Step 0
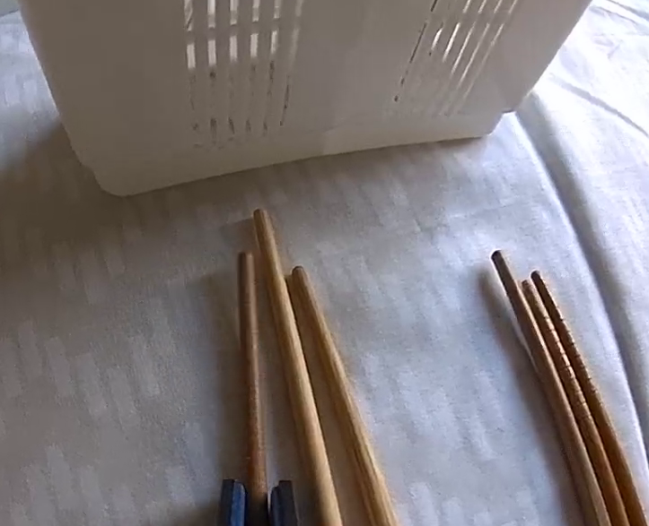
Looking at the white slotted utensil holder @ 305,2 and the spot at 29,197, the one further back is the spot at 29,197.
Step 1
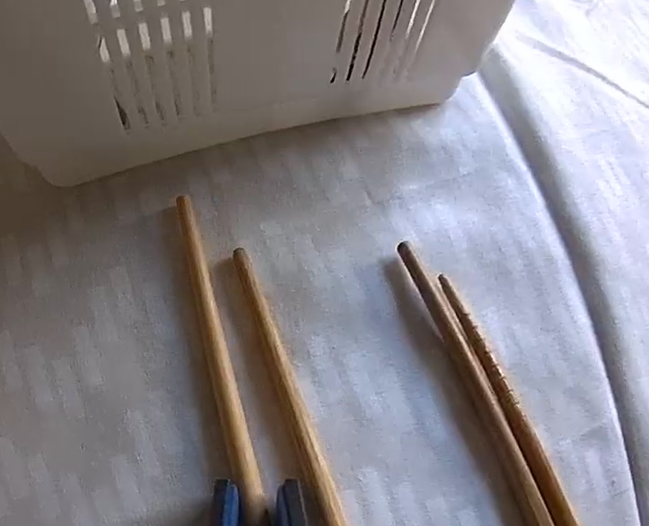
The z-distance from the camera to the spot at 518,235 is 0.157 m.
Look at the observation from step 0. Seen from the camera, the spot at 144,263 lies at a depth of 0.143 m.
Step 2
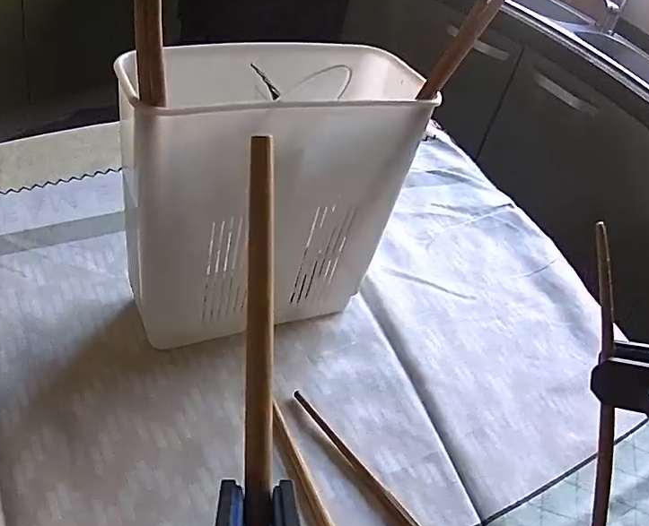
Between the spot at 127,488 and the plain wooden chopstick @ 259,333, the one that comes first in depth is the plain wooden chopstick @ 259,333.
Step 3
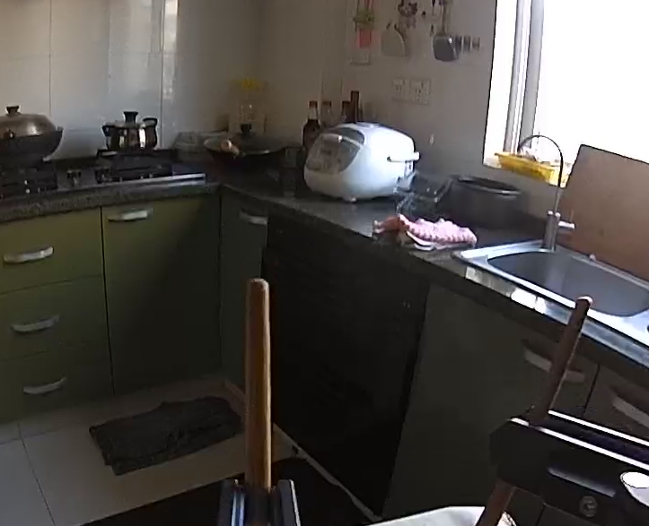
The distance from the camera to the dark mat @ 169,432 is 1.689 m.
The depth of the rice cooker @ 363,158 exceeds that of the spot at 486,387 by 0.492 m.
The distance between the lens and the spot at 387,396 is 1.259 m.
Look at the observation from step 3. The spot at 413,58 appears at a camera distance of 1.757 m.
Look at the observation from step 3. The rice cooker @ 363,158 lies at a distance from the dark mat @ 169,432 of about 1.050 m.
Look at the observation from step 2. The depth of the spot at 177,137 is 0.203 m.
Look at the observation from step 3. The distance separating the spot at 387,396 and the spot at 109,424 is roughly 0.999 m.
